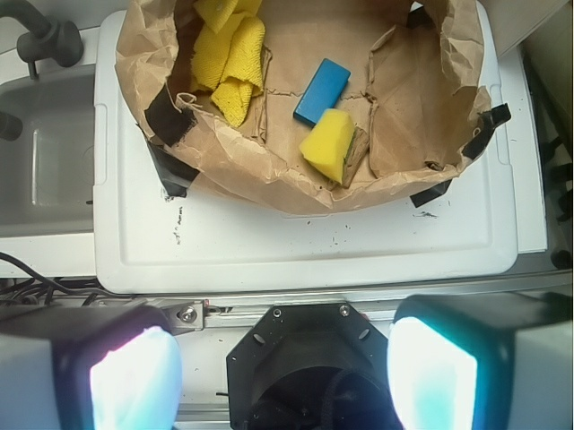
Taking depth into account, what's the distance between the blue block at pixel (321, 90) and the white plastic lid at pixel (313, 241), in cm? A rough figure will do. -> I'd say 14 cm.
how far is it the sink at pixel (45, 161) to point (325, 183)
In cm, please. A rough figure will do. -> Best guess: 32 cm.
I need the actual distance from point (425, 275) to point (542, 248), not the on-screen one. In cm, please. A rough figure will do. -> Just about 13 cm.
how far behind point (140, 14), depth-wise, is the sink at pixel (45, 161), in cm? A rough figure will do. -> I'd say 15 cm.
Work out how far the blue block at pixel (321, 90) is from the camera's viewpoint. In cm, please. A rough figure will do. -> It's roughly 27 cm from the lens.
How far from the camera would you say the white plastic lid at pixel (313, 241) is, in cm? A rough figure will do. -> About 28 cm from the camera.
More than 16 cm between the camera and point (182, 270)? Answer yes or no. -> yes
What is the depth value of point (322, 241), in cm? A rough figure will do. -> Close to 28 cm.
